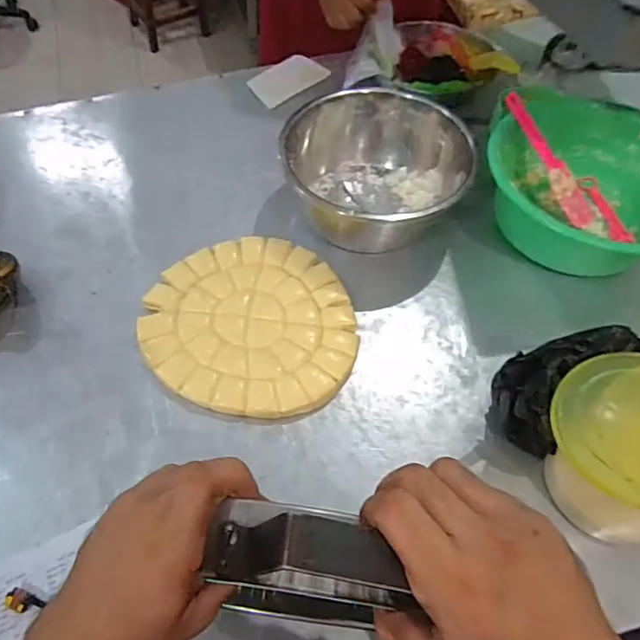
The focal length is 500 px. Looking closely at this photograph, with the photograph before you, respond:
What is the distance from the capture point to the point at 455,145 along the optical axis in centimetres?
76.9

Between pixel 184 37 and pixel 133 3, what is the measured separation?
0.26 metres

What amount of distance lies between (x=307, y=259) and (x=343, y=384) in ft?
0.67

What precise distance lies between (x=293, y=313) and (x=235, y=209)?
0.23 metres

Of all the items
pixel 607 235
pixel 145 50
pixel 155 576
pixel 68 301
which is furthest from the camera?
pixel 145 50

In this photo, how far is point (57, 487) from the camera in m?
0.57

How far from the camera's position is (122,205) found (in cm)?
83.4

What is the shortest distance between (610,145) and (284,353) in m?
0.62

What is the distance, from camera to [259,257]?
76.3 cm

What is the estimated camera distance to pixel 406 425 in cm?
65.0

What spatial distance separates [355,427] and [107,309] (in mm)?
398

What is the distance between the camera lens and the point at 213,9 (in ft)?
7.69

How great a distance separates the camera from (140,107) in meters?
0.98

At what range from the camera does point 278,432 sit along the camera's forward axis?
0.63m

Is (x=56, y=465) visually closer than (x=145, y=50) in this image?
Yes

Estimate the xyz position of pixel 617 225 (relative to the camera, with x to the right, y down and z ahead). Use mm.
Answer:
(447, -141, 823)

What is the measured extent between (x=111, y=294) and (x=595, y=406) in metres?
0.64

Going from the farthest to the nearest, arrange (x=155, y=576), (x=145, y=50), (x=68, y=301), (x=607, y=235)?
(x=145, y=50) → (x=607, y=235) → (x=68, y=301) → (x=155, y=576)

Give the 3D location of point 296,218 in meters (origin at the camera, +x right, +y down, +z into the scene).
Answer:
(-0.045, -0.179, 0.903)

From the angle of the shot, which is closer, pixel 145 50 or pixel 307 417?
pixel 307 417

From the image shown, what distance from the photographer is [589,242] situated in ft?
2.43

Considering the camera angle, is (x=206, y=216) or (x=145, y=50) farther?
(x=145, y=50)

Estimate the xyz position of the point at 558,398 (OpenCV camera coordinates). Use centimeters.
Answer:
(23.6, 8.1, 52.4)
